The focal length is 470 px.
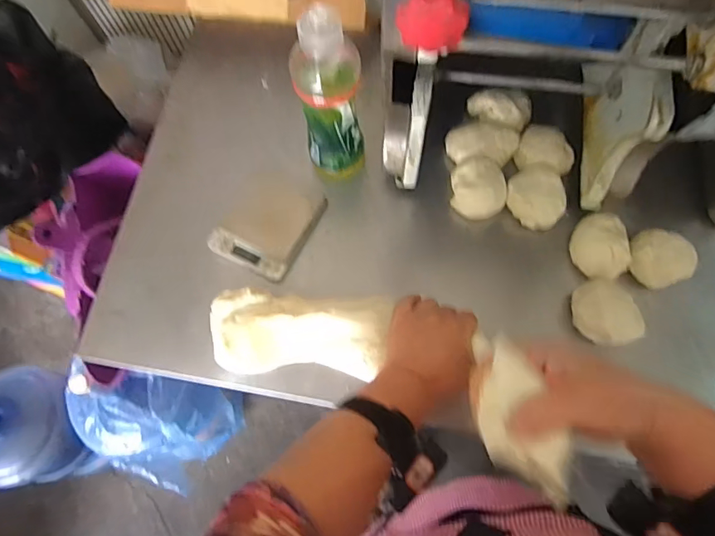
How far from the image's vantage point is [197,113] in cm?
66.4

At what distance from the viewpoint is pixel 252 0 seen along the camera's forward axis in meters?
0.649

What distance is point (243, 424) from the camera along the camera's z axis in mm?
1275

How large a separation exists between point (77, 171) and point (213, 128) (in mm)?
297

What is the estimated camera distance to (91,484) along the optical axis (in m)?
1.232

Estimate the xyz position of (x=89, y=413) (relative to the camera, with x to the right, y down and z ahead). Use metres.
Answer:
(-0.520, 0.283, 0.919)

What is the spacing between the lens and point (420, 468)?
1.380 feet

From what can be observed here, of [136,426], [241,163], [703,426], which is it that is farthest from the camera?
[136,426]

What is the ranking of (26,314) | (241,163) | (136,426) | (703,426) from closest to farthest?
(703,426)
(241,163)
(136,426)
(26,314)

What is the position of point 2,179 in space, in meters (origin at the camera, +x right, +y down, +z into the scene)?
(-0.544, -0.135, 0.724)

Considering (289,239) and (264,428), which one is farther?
(264,428)

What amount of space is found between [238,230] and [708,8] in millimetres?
494

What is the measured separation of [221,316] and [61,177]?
0.469 meters

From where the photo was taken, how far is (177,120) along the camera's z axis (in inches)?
25.83

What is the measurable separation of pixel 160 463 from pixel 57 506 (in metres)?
0.404

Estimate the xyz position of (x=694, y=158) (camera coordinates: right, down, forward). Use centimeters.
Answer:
(41.5, -13.5, 58.1)

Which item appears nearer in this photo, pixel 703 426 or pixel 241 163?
pixel 703 426

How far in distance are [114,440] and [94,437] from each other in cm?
4.5

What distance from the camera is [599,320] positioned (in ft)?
1.686

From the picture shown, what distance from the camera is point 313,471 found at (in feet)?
1.148

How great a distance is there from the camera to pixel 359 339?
495mm

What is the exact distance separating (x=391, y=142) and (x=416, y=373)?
0.259 meters

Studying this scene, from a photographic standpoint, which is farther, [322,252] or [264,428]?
[264,428]
